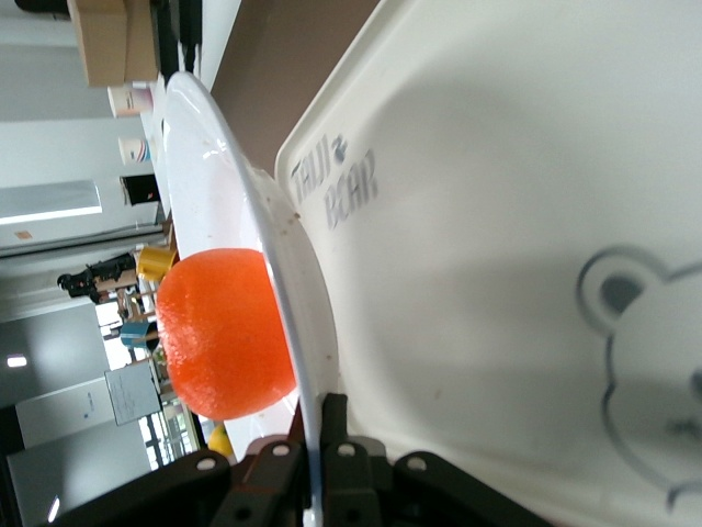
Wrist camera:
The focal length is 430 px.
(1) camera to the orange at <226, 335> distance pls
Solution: approx. 0.190 m
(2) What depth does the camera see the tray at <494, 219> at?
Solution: approx. 0.195 m
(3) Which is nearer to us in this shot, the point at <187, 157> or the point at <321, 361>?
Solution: the point at <321, 361>
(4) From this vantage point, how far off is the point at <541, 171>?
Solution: approx. 0.170 m
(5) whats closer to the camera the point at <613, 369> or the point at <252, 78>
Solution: the point at <613, 369>
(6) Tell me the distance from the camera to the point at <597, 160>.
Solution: approx. 0.151 m
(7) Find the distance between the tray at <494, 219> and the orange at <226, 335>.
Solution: approx. 0.132 m
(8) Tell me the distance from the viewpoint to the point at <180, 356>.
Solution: approx. 0.192 m
